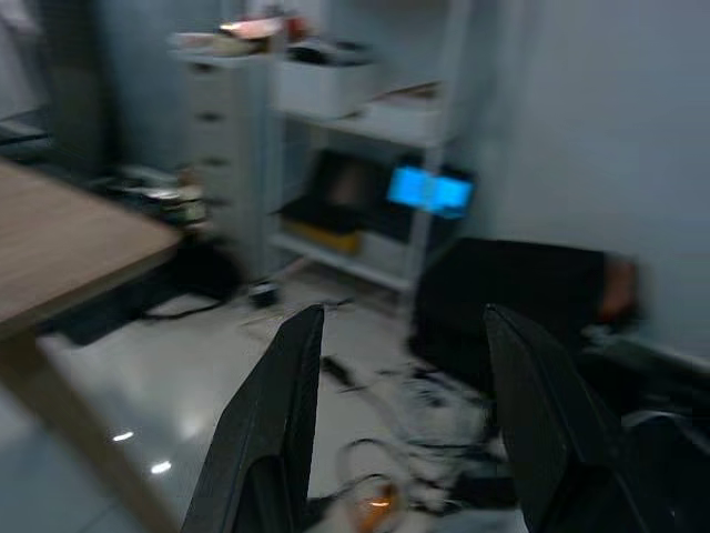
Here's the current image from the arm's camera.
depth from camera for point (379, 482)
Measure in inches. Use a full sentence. From where the picture was taken, point (379, 482) is about 40.5 inches away.
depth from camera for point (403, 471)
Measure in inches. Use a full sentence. From where the picture was taken, point (403, 471) is about 41.7 inches away.
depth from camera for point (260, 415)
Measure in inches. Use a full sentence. From where the picture was taken, point (260, 415) is about 2.9 inches away.
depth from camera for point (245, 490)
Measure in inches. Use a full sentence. From where the picture was taken, point (245, 490) is about 2.6 inches away.
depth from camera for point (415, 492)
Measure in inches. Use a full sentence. From where the picture was taken, point (415, 492) is about 40.0 inches away.
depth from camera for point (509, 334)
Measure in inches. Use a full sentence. From where the picture was taken, point (509, 334) is about 3.8 inches away.
